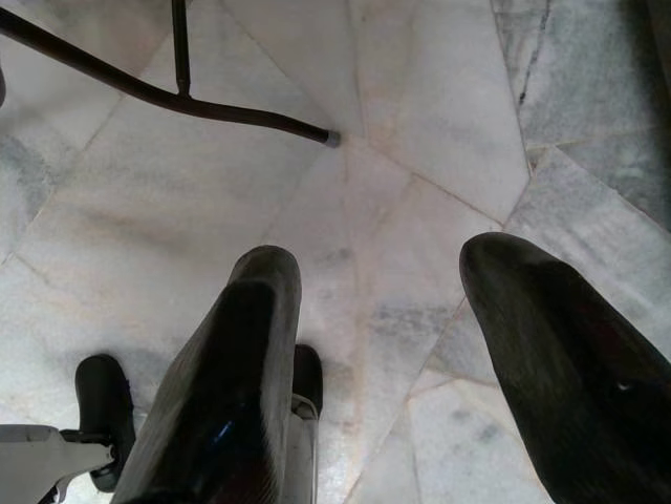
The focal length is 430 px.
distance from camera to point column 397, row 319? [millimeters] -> 651
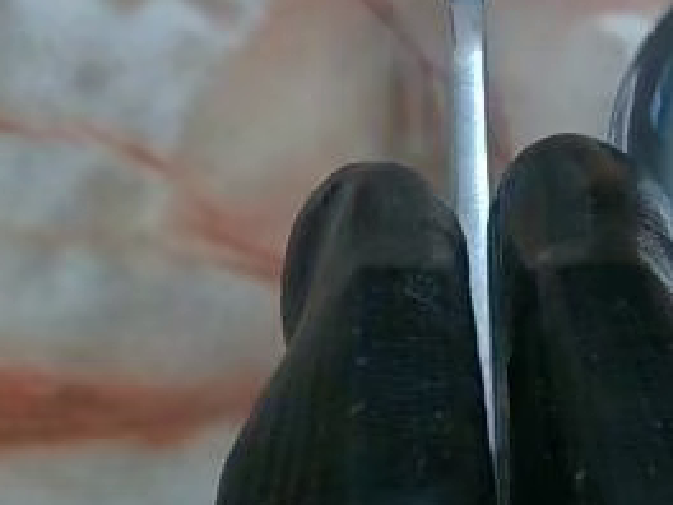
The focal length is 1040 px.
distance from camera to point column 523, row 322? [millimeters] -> 73
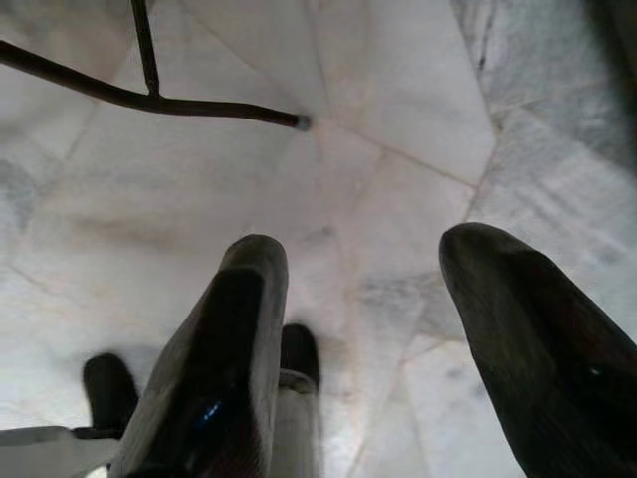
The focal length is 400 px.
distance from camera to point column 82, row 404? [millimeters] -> 625
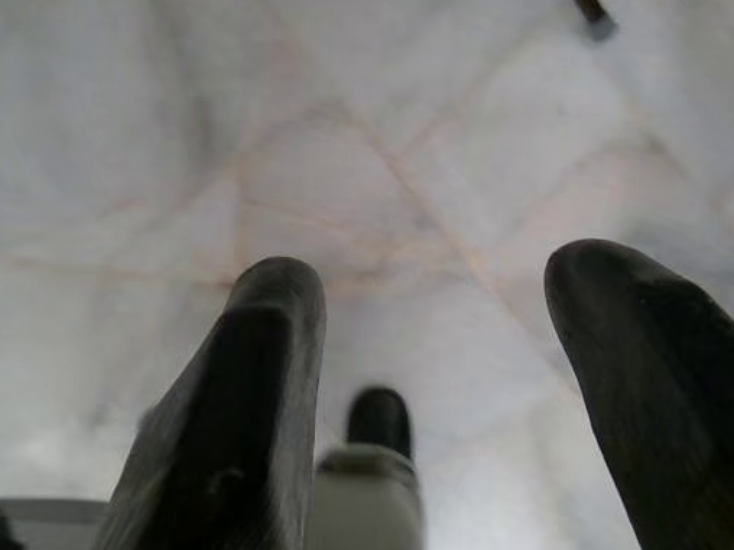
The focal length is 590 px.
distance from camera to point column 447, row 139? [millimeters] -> 658
